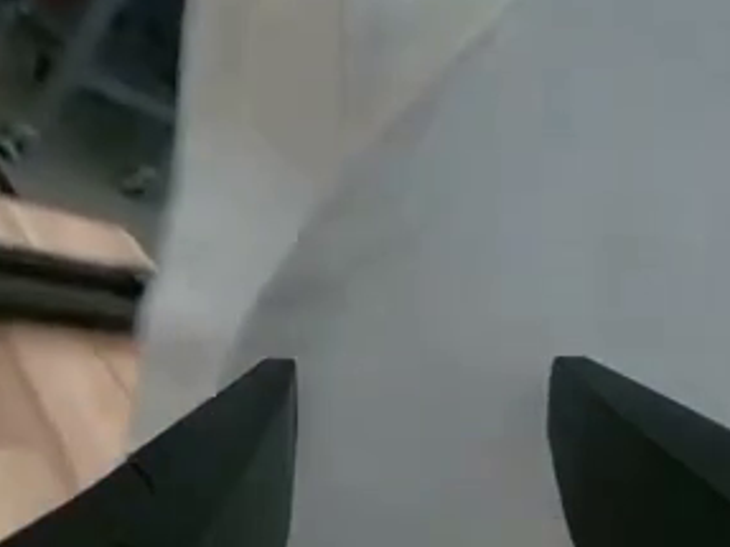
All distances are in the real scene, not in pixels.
The segment joining the spot at column 77, row 459 and the spot at column 718, row 469 has a length of 48.0 centimetres.
The spot at column 621, row 390 lies at a distance from the spot at column 532, row 352 of about 3.6 centimetres.
The Euclidean distance from the spot at column 1, row 123 to the spot at column 26, row 77 measures 61.4 centimetres.
The spot at column 26, row 77 sits 355.1 centimetres from the camera.
Subtracting the depth of the spot at column 718, row 469 from that of the spot at column 77, row 459 gives 42.4 centimetres.
The estimated depth of the spot at column 1, row 123 from the camera is 302.9 centimetres.
Relative to the camera, the spot at column 532, row 352 sits at a depth of 12.9 centimetres.
Along the camera's viewing axis, the spot at column 621, row 390 is 9.3 centimetres out.
